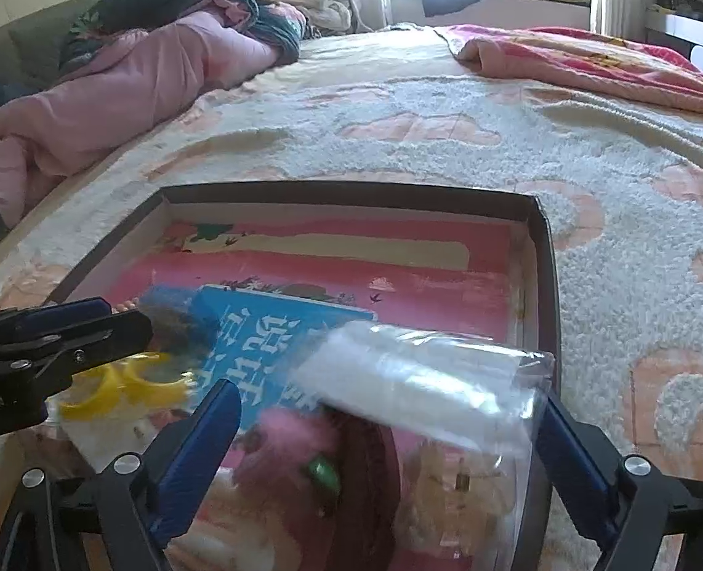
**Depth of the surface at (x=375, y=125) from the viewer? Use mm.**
414

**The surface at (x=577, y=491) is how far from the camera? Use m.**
0.067

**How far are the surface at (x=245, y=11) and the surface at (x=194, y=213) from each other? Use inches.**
36.2

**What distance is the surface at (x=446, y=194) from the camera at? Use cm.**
22.0

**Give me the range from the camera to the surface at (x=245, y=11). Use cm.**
84.5

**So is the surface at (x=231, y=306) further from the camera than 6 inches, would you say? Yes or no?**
Yes.

